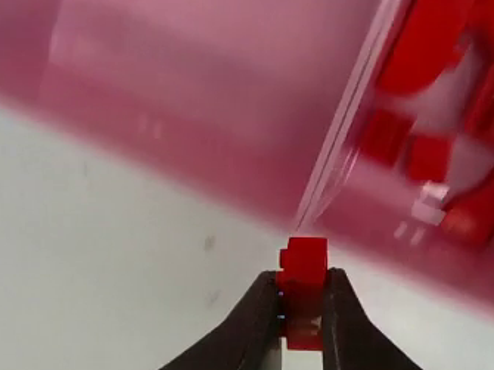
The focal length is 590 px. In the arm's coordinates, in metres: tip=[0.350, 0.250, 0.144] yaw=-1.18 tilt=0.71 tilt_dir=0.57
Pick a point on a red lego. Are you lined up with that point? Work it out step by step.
Red lego: pixel (304, 257)
Going straight down, the gripper lands at: (330, 243)
Offset right in the image ≈ 0.001 m
Offset up in the image ≈ 0.008 m (measured parallel to the ground, though from here the point appears below the landing spot)
Image right, in the arm's axes = (cos(yaw), sin(yaw)) = (cos(-1.18), sin(-1.18)) = (0.381, -0.925)
Image up, in the arm's axes = (-sin(yaw), cos(yaw)) = (0.925, 0.381)
Move = offset right × image right + offset up × image up = 0.001 × (0.381, -0.925) + 0.008 × (0.925, 0.381) = (0.008, 0.002) m
Goal = tip + move = (0.350, 0.250) + (0.008, 0.002) = (0.358, 0.252) m
Distance to move = √(0.008² + 0.002²) = 0.008 m
Lined up (within 0.02 m)? 0.008 < 0.02, so yes
